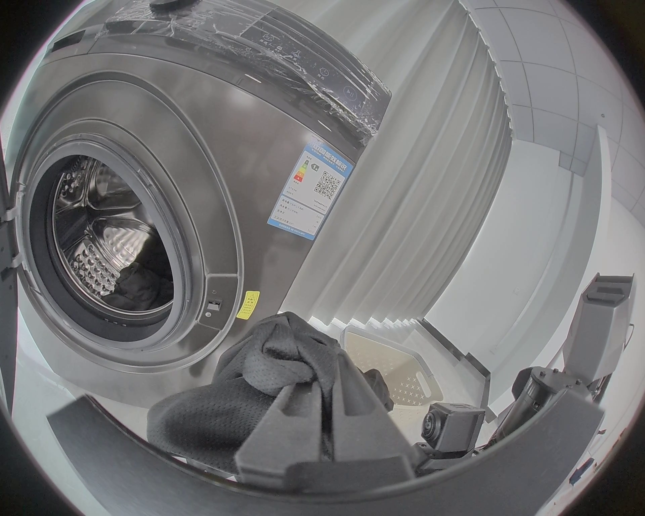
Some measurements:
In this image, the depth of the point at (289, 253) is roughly 9 in.
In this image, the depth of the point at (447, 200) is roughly 40 in.
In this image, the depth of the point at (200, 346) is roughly 9 in.
